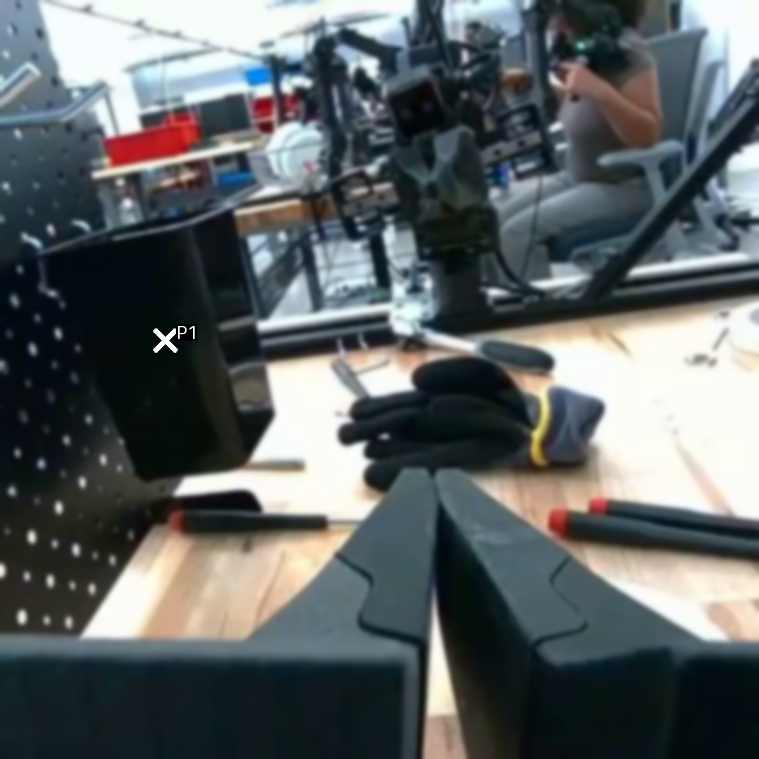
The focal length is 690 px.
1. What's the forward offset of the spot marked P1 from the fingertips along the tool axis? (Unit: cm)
23.8 centimetres
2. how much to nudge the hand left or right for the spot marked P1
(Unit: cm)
left: 11.8 centimetres
